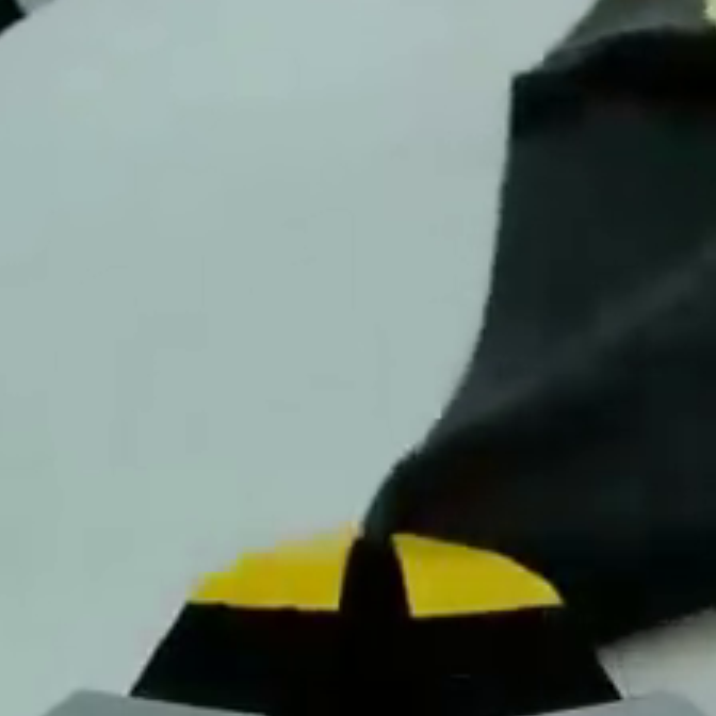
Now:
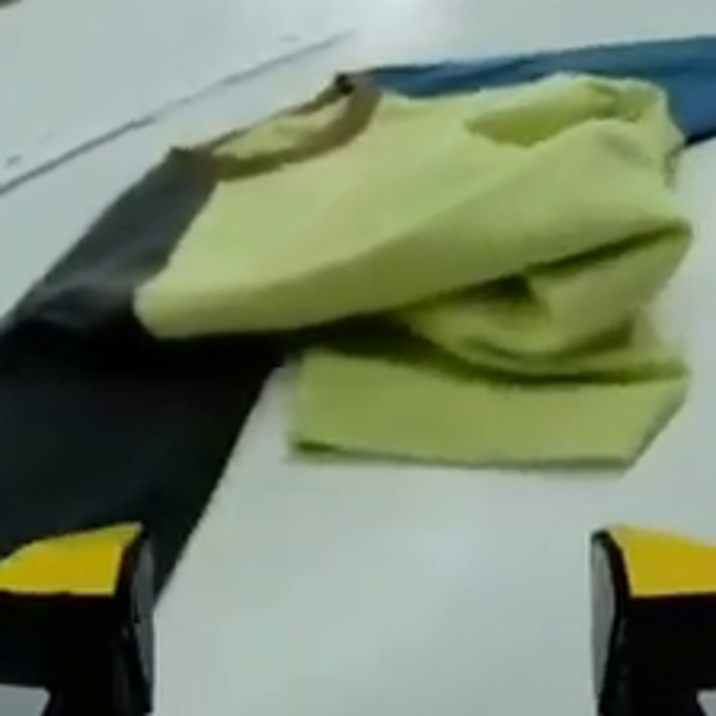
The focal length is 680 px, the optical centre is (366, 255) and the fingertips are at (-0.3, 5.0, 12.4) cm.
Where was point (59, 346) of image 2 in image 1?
[624, 83]
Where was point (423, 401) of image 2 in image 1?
out of view
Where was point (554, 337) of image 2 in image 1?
out of view
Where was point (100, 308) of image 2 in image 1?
[675, 44]
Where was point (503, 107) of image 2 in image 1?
out of view
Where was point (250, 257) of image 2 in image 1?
out of view
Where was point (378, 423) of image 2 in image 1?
out of view
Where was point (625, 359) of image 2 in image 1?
out of view
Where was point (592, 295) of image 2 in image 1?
out of view
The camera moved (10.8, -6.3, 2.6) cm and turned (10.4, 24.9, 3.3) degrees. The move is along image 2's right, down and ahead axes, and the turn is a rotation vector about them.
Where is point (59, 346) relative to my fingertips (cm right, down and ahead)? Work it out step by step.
In image 1: (624, 83)
Lens distortion: too large to triangulate
Estimated depth ≈ 25.3 cm
Right of the camera ≈ -12.4 cm
Down from the camera ≈ 3.7 cm
From the fingertips = (right, down, depth) - fingertips = (-12.4, 3.7, 25.3) - (-0.3, 5.0, 12.4) = (-12.1, -1.3, 12.9) cm
If I closed now, would that point be between the fingertips? no
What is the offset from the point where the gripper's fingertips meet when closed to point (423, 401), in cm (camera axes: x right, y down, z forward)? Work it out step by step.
In image 1: out of view, so can't triangulate
Estimated depth ≈ 22.0 cm
Right of the camera = (x - centre x) · depth / focal length = (423 - 366) · 22.0 / 680 = 1.8 cm
Down from the camera = (y - centre y) · depth / focal length = (401 - 255) · 22.0 / 680 = 4.7 cm
From the fingertips = (right, down, depth) - fingertips = (1.8, 4.7, 22.0) - (-0.3, 5.0, 12.4) = (2.1, -0.3, 9.6) cm
If I closed now, would that point be between the fingertips? no
